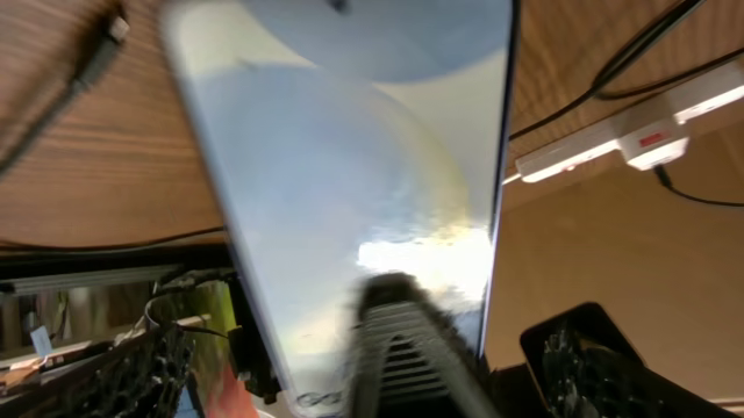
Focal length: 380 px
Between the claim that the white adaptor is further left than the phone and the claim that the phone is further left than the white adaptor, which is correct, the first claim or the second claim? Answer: the second claim
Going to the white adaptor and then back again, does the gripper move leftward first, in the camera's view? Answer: no
